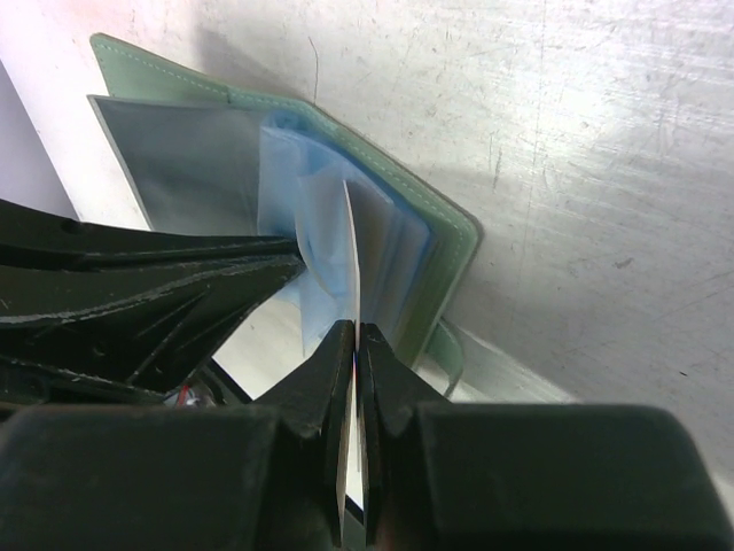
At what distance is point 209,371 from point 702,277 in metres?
0.460

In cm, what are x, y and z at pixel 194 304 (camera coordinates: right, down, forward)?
(-6.5, 1.2, 17.2)

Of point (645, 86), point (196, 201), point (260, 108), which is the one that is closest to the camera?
point (645, 86)

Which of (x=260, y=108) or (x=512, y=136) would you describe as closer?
(x=512, y=136)

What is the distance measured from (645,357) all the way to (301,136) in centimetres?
12.1

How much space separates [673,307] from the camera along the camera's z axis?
9.6 cm

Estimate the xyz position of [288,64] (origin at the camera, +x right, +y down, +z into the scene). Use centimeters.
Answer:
(-2.5, -6.9, 14.9)

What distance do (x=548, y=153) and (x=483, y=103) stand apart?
0.019m

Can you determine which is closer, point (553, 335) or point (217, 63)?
point (553, 335)

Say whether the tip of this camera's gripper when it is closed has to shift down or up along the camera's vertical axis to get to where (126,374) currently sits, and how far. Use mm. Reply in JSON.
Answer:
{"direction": "down", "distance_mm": 19}

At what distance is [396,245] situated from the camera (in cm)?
14.9

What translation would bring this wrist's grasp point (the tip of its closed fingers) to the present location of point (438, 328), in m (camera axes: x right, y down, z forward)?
(0.029, 0.000, 0.007)

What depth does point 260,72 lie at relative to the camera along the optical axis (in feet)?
0.532

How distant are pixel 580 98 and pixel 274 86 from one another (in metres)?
0.108

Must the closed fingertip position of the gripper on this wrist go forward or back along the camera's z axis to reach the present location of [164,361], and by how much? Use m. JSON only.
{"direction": "forward", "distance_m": 0.031}

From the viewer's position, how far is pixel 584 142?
3.67 inches

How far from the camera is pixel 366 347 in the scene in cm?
11.6

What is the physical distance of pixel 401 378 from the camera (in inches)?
3.67

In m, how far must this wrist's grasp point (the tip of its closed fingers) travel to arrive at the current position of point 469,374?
0.044

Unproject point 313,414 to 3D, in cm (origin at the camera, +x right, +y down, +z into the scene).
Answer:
(-0.8, 2.3, 7.3)

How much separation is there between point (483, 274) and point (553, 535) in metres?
0.106

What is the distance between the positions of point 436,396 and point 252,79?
0.137 metres

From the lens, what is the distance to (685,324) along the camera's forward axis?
0.096 m

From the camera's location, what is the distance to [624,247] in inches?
3.83

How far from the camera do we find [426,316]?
15.6 centimetres

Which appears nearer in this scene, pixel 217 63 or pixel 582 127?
pixel 582 127

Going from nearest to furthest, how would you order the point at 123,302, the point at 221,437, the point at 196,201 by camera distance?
the point at 221,437
the point at 123,302
the point at 196,201
